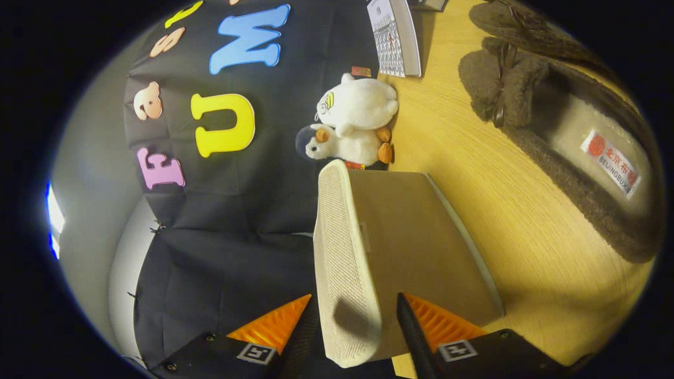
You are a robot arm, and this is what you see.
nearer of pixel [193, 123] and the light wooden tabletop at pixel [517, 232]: the light wooden tabletop at pixel [517, 232]
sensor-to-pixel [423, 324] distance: 8.3 cm
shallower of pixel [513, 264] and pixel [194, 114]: pixel [513, 264]
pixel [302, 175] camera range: 88.6 cm
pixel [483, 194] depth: 20.9 cm
